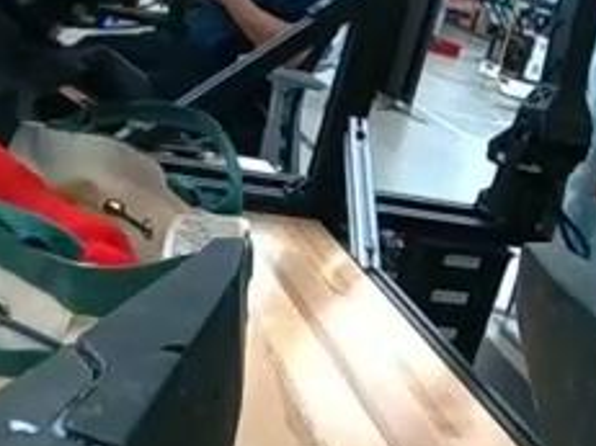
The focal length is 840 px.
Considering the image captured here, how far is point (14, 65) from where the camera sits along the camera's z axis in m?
0.378

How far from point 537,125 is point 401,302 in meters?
0.314

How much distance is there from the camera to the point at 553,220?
938mm

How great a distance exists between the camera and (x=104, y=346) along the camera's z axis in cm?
7.7

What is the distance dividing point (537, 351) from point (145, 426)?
0.051m

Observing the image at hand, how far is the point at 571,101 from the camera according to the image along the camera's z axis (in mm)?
876

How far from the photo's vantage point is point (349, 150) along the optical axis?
0.792 metres

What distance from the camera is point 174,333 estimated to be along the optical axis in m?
0.080

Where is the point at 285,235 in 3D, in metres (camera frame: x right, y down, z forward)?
(-0.011, 0.010, 0.758)

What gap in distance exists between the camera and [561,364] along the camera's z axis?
9.3 cm

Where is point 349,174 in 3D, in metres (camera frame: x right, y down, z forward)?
(0.049, -0.047, 0.791)

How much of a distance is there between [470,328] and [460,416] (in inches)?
15.17

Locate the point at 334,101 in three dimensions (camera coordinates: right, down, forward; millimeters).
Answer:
(35, -116, 790)

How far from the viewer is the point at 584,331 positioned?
86 mm

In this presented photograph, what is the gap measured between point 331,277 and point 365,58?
0.218 meters

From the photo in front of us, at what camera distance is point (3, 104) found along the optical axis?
37.2 centimetres
